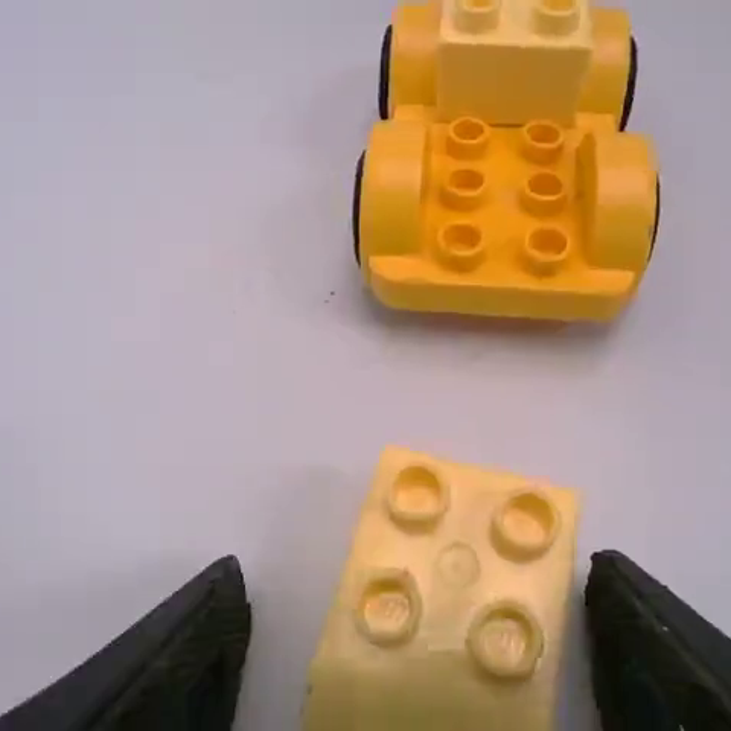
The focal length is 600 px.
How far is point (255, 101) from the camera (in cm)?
17.3
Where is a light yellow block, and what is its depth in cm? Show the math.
Location: (442, 638)
Endpoints: (340, 587), (565, 617)
Span in pixels = sqrt((565 - 340)**2 + (617 - 587)**2) = 227 px
True span ~ 3.1 cm
Distance = focal length * true span / span in pixels = 600 * 3.1 / 227 = 8.2 cm
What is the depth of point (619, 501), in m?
0.11
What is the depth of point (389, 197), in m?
0.11
